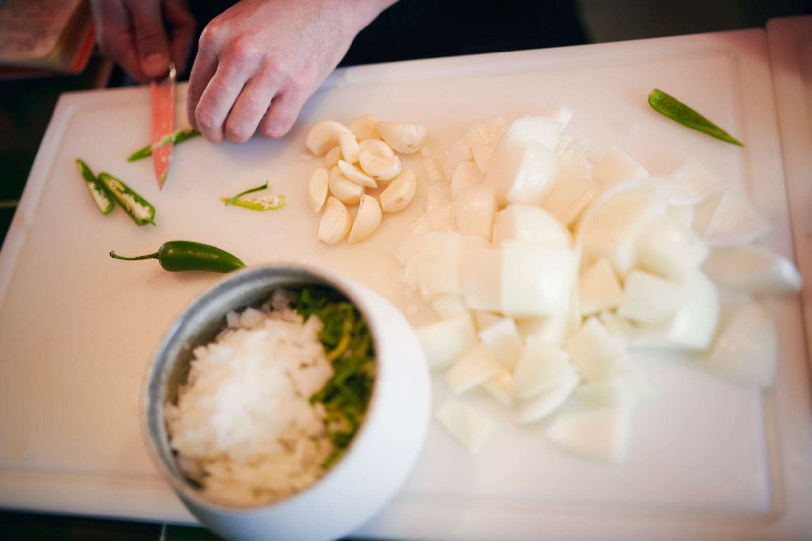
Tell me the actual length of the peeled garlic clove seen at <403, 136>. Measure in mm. 30 millimeters.
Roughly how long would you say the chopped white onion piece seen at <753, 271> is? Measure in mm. 48 millimeters.
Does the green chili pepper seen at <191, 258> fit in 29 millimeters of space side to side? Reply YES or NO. YES.
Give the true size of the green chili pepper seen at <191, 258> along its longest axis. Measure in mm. 82 millimeters.
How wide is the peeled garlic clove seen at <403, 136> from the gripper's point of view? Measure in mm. 17 millimeters.
